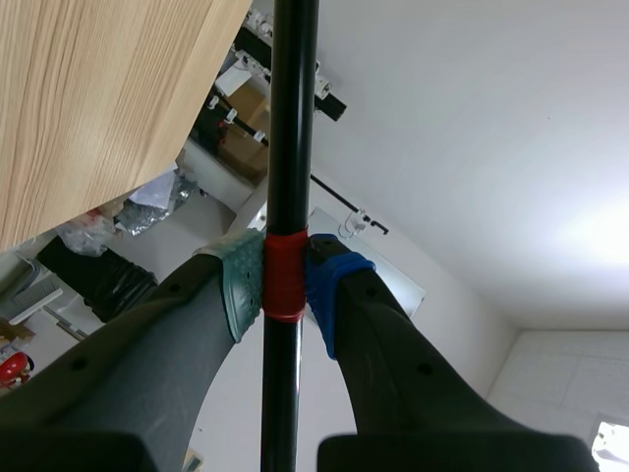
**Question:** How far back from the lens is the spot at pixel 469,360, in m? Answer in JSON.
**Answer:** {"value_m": 2.61}

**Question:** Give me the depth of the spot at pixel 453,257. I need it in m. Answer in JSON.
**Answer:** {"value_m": 2.47}

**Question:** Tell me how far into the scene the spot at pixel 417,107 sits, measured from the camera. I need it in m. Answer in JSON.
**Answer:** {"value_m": 1.64}

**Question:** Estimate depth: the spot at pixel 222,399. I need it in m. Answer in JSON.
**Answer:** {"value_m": 2.26}

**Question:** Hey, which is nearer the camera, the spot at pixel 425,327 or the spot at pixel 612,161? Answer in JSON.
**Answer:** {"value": "spot at pixel 612,161"}

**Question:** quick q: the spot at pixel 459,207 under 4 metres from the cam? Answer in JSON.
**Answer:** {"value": true}

